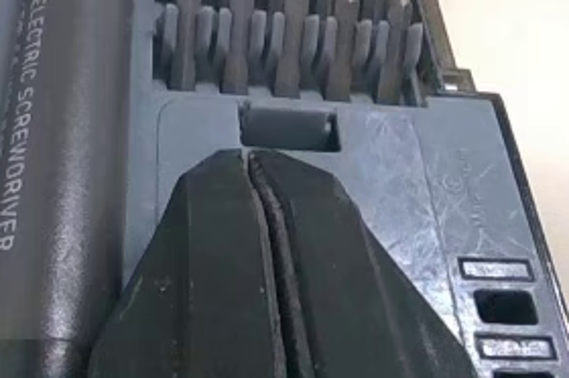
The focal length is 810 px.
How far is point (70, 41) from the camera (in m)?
0.110
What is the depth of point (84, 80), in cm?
10.7
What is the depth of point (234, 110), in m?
0.114
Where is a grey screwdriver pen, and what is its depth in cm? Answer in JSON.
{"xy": [51, 263], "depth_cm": 8.9}
